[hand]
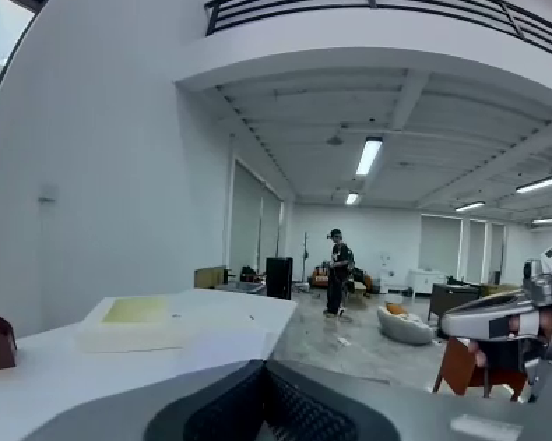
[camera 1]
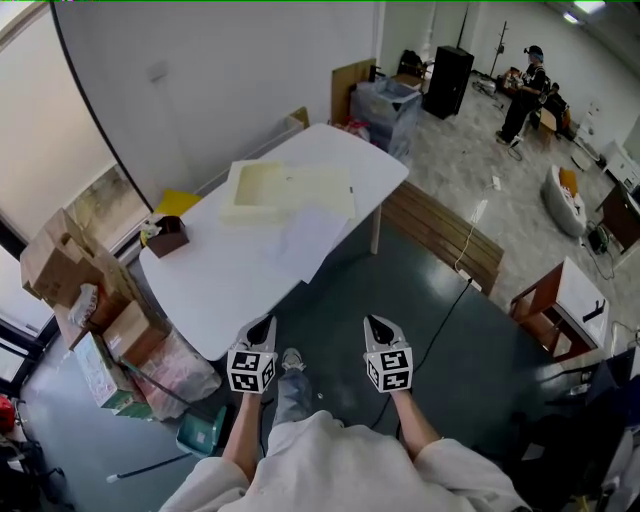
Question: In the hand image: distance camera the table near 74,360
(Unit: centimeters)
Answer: 28

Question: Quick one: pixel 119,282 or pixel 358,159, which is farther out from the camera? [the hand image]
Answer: pixel 358,159

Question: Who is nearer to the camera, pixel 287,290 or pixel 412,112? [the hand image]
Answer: pixel 412,112

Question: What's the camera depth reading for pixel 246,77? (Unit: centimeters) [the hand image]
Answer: 164

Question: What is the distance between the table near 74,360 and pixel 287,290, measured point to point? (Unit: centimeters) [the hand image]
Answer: 351

